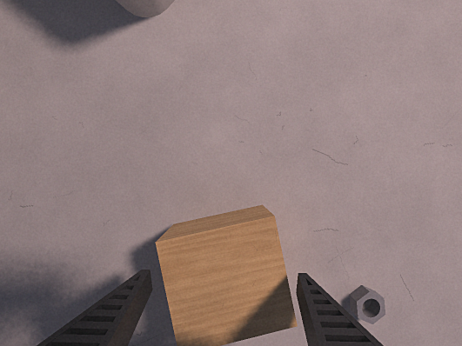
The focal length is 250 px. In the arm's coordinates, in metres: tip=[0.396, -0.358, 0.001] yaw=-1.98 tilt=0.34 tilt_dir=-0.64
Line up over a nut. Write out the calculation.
Nut: at (372, 309)
Spot straight below the gripper: (223, 280)
Offset right in the image ≈ 0.103 m
Offset up in the image ≈ -0.038 m
Image right, in the arm's axes = (cos(yaw), sin(yaw)) = (cos(-1.98), sin(-1.98)) = (-0.398, -0.917)
Image up, in the arm's axes = (-sin(yaw), cos(yaw)) = (0.917, -0.398)
Move = offset right × image right + offset up × image up = 0.103 × (-0.398, -0.917) + (-0.038) × (0.917, -0.398) = (-0.076, -0.079) m
Goal = tip + move = (0.396, -0.358) + (-0.076, -0.079) = (0.320, -0.437) m
Length of the move = √((-0.076)² + (-0.079)²) = 0.110 m
Lined up already (within 0.02 m)? 0.110 ≥ 0.02, so no
